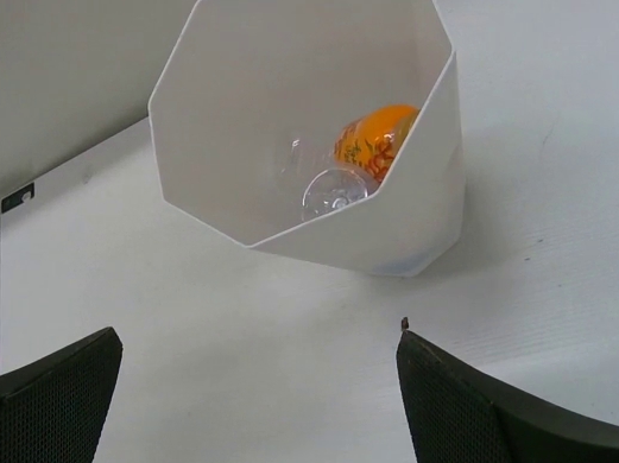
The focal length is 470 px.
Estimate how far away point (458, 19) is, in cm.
54.4
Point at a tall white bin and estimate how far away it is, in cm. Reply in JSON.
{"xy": [265, 68], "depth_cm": 39.6}
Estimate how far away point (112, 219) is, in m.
0.790
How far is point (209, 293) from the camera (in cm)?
66.3
